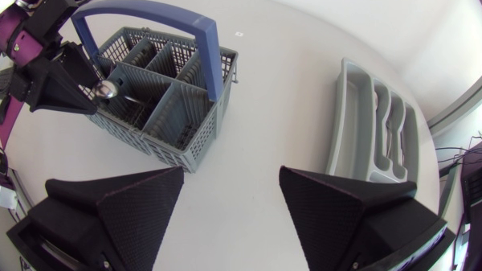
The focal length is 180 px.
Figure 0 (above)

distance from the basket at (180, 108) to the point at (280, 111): 185mm
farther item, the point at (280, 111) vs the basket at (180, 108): the point at (280, 111)
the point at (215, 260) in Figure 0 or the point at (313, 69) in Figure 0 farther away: the point at (313, 69) in Figure 0
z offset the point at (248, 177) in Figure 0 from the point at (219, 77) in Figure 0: 118mm
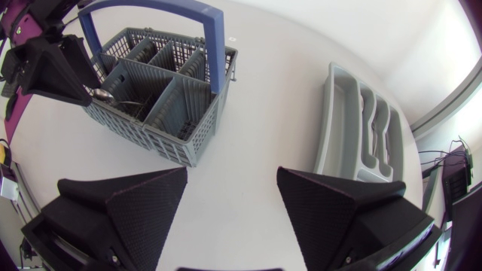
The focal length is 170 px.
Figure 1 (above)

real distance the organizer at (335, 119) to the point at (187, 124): 318mm
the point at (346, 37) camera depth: 489mm
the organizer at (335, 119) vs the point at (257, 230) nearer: the point at (257, 230)
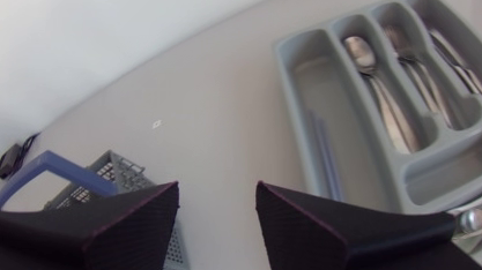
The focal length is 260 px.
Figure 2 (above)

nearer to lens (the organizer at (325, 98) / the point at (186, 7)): the organizer at (325, 98)
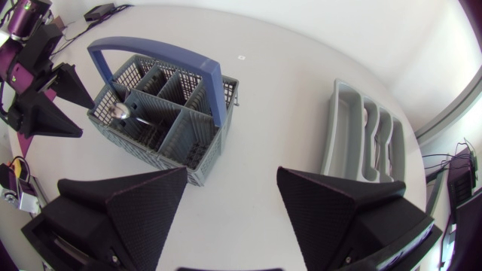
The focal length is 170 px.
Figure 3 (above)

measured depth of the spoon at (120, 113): 223mm
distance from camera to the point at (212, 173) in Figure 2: 366mm
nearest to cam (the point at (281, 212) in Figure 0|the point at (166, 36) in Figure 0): the point at (166, 36) in Figure 0
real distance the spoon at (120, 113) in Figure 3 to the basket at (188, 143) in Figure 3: 125mm
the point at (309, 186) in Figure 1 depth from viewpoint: 73mm
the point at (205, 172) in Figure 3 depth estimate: 252mm
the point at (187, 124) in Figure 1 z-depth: 275mm
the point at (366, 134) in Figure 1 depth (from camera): 320mm
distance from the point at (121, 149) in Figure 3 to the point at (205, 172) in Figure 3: 201mm
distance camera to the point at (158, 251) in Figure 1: 65mm
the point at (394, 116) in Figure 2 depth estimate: 279mm
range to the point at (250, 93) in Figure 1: 340mm
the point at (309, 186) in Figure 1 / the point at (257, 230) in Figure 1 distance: 203mm
